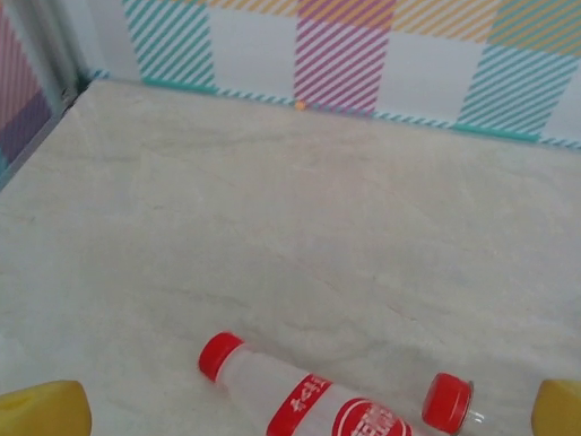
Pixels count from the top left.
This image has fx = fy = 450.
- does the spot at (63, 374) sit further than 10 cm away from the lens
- yes
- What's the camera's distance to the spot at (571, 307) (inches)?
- Close to 12.3 in.
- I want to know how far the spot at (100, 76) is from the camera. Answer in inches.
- Roughly 20.1 in from the viewpoint.
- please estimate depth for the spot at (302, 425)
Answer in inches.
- Close to 8.5 in.
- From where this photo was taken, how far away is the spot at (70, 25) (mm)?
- Around 470 mm.
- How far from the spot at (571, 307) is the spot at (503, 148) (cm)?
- 17.6 cm
